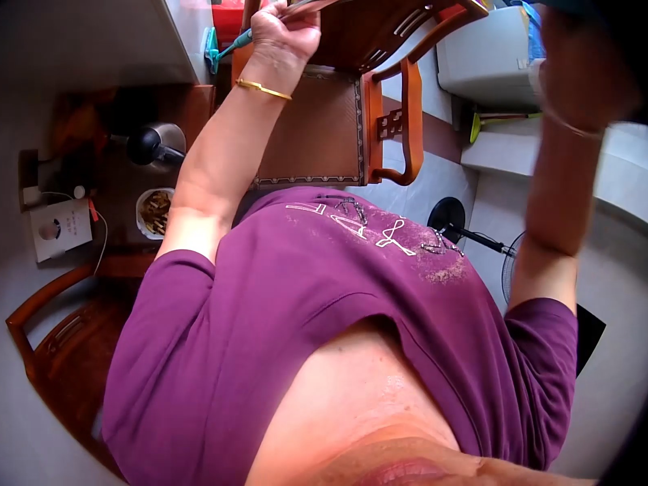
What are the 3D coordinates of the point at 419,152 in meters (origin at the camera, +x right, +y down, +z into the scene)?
(0.334, -0.306, 0.772)

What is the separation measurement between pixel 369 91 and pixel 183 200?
3.052ft

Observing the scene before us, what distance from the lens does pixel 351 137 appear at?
93.6cm

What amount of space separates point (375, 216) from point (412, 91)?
703 millimetres

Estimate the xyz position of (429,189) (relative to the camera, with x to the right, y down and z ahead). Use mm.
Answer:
(697, -349, 1518)

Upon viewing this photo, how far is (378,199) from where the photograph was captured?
1403 millimetres

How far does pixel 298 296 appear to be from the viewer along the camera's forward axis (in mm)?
140

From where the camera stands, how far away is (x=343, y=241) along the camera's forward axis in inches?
7.73

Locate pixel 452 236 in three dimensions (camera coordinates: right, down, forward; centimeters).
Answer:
(92.7, -5.2, 162.7)

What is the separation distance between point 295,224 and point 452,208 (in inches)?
65.28

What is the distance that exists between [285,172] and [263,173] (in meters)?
0.08

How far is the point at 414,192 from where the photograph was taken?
1.49m

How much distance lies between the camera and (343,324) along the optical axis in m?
0.13

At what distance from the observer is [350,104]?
879 millimetres

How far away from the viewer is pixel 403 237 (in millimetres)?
236

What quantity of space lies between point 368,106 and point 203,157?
0.87 meters

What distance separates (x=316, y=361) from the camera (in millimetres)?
136

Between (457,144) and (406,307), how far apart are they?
172.1 centimetres
